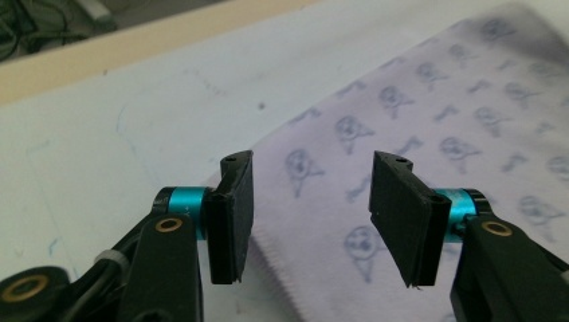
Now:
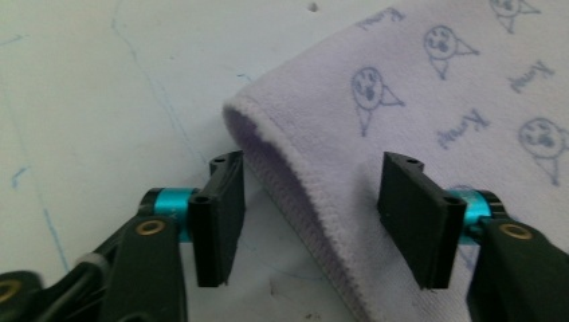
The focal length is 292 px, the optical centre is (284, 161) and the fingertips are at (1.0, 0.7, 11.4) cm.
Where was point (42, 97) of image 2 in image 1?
[67, 186]
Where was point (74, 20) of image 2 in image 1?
[88, 127]
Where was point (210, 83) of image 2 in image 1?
[190, 167]
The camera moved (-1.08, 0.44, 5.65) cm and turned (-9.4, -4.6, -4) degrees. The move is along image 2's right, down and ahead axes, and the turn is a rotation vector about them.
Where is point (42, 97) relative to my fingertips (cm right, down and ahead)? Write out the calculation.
In image 1: (67, 186)
Lens distortion: small
Corrected for the turn = (67, 186) rotated by (9.4, 4.6, 4) degrees = (101, 124)
Parallax in x = 101 - 42 = 59 px
Pixels from centre = 101 - 284 = -183 px
Depth = (focal length * move right - pixels from centre * move ahead) / parallax = (292 * (-1.08) - (-183) * 5.65) / 59 = (-315.36 - (-1033.95)) / 59 = 718.59 / 59 = 12.2 cm
Right of the camera ≈ -10.3 cm
Down from the camera ≈ -2.7 cm
From the fingertips = (right, down, depth) - fingertips = (-10.3, -2.7, 12.2) - (1.0, 0.7, 11.4) = (-11.3, -3.4, 0.8) cm
Between the fingers? no
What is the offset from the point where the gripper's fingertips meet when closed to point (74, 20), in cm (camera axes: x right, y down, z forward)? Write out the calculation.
In image 1: (88, 127)
Lens distortion: small
Corrected for the turn = (88, 127) rotated by (9.4, 4.6, 4) degrees = (118, 67)
Parallax in y = 67 - 20 = 47 px
Pixels from centre = 67 - 161 = -94 px
Depth = (focal length * move down - pixels from centre * move ahead) / parallax = (292 * 0.44 - (-94) * 5.65) / 47 = (128.48 - (-531.1)) / 47 = 659.58 / 47 = 14.0 cm
Right of the camera = (x - centre x) * depth / focal length = (74 - 284) * 14.0 / 292 = -10.1 cm
Down from the camera = (y - centre y) * depth / focal length = (20 - 161) * 14.0 / 292 = -6.8 cm
From the fingertips = (right, down, depth) - fingertips = (-10.1, -6.8, 14.0) - (1.0, 0.7, 11.4) = (-11.1, -7.5, 2.6) cm
Between the fingers? no
